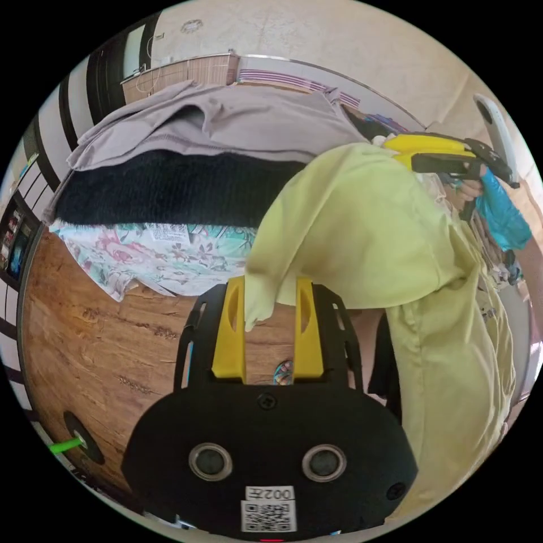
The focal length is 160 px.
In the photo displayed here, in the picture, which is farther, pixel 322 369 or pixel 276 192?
pixel 276 192

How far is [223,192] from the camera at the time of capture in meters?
0.144

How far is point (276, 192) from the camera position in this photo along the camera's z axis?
14.8cm

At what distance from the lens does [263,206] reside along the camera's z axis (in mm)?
151

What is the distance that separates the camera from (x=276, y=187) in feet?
0.483

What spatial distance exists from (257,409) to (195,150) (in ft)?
0.723

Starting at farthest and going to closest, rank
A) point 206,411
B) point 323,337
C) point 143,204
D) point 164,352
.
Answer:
point 164,352 > point 143,204 > point 323,337 > point 206,411

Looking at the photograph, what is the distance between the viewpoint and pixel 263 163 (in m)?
0.143

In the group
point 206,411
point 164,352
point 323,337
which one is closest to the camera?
point 206,411

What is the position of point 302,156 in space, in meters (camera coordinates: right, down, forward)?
(0.030, -0.128, 0.141)

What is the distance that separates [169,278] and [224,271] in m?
0.144

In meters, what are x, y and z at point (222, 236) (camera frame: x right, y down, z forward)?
(-0.060, -0.046, 0.173)

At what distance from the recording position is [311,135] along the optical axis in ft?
0.476

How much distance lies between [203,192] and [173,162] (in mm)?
55

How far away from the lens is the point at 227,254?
209mm

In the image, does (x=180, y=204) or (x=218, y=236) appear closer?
(x=180, y=204)

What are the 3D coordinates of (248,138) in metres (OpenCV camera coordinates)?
(-0.030, -0.158, 0.141)

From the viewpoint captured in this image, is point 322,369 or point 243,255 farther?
point 243,255

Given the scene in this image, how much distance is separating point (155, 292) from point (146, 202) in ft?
2.306

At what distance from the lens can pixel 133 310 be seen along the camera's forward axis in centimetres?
59.7

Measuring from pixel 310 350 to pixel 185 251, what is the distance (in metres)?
0.208

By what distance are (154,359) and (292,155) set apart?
857 millimetres

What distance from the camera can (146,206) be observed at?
13.3cm
